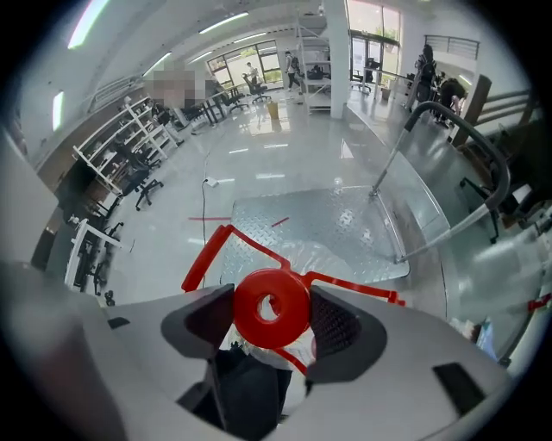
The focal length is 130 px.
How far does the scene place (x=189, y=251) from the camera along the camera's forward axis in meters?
1.042

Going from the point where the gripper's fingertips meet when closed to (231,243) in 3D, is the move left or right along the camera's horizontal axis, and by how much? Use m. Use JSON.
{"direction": "left", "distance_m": 0.260}

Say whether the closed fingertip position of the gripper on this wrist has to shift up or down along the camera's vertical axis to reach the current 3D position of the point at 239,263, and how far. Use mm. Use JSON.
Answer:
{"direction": "down", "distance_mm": 187}

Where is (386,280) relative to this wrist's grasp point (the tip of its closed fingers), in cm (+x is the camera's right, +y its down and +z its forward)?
(60.1, 25.5, 42.1)

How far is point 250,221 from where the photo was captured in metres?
0.849

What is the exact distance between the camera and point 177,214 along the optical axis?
131.9 cm

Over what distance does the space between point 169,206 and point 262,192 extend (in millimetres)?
1289

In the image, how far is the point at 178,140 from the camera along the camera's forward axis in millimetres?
2780

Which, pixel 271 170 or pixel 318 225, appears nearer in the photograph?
pixel 318 225

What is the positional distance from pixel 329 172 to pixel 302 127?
3.967 ft

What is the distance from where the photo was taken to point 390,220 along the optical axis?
25.37 inches

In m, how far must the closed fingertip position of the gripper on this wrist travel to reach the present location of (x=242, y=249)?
0.684

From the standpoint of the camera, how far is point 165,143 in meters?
3.379

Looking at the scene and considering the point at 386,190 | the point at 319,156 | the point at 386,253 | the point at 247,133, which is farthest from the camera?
the point at 247,133

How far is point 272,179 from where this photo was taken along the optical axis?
1283mm

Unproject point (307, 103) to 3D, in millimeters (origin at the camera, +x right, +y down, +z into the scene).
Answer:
(667, -2377, 2039)

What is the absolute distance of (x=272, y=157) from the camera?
1.492 meters

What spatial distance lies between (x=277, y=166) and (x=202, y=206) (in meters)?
0.926

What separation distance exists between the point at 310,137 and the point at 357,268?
176.8 centimetres

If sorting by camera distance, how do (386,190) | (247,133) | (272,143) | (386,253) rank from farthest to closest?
1. (247,133)
2. (272,143)
3. (386,190)
4. (386,253)

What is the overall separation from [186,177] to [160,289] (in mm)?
1542

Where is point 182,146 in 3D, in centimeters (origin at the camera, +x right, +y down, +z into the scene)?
(-229.7, -189.2, 260.4)

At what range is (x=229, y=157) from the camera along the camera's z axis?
170.1 centimetres

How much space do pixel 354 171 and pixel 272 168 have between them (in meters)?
0.855

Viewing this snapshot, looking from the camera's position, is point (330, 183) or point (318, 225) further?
point (330, 183)

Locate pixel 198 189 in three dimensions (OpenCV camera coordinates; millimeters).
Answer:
(-929, -399, 1456)

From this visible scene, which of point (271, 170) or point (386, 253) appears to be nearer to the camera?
point (386, 253)
